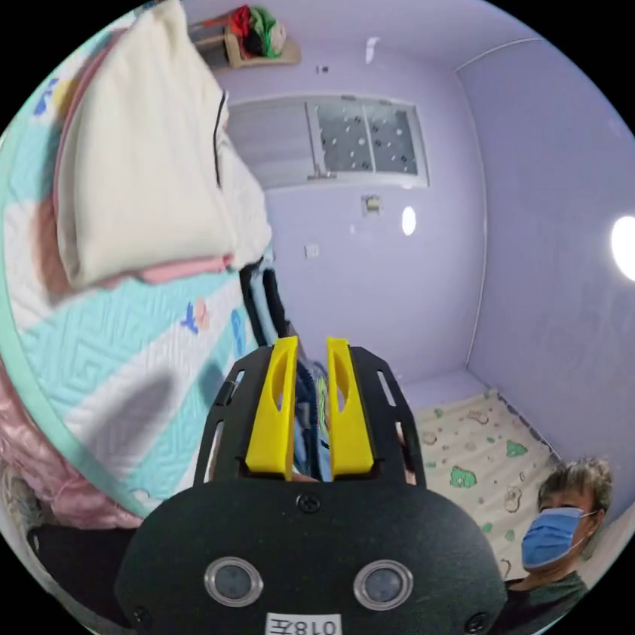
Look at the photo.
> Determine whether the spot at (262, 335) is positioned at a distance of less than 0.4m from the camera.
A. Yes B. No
B
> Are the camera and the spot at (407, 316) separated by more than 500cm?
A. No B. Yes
A
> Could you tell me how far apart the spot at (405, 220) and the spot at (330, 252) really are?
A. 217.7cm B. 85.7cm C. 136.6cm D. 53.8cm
B
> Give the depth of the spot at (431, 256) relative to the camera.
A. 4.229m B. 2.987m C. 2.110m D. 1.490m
C
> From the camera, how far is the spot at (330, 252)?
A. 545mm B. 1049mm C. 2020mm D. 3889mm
C
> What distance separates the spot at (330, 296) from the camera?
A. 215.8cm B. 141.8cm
A
